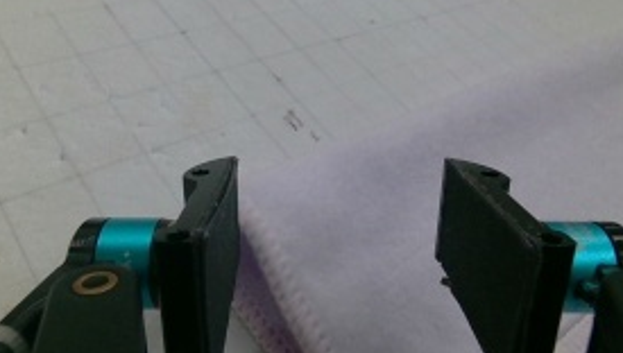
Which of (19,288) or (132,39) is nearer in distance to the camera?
(19,288)

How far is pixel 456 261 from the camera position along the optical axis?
9.6 centimetres

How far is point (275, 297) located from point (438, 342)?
3.9 cm

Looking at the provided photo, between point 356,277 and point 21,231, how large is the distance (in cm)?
8.2

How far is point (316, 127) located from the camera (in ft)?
0.56

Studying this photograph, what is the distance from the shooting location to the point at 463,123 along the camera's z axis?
193 mm

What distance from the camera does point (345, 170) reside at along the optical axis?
5.93 inches

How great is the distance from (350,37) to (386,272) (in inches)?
4.84

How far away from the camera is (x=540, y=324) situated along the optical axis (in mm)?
73

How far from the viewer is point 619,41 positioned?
0.28 m

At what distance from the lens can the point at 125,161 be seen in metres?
0.14

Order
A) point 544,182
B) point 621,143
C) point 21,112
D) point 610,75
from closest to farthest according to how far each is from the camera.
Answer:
1. point 21,112
2. point 544,182
3. point 621,143
4. point 610,75

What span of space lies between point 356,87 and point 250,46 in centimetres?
4.4

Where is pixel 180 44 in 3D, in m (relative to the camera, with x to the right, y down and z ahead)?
(-0.048, -0.049, 0.179)

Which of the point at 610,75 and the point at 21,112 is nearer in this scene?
the point at 21,112

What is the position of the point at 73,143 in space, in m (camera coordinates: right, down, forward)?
(-0.068, -0.009, 0.138)

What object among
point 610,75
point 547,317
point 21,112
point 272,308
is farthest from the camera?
point 610,75

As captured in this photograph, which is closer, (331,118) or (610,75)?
(331,118)

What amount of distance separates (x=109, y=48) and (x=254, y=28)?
0.06 m

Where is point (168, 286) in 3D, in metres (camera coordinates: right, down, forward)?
(-0.020, 0.016, 0.070)

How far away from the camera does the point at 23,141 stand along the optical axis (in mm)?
134

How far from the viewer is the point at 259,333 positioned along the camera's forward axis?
99 mm

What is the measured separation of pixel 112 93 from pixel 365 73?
0.322ft
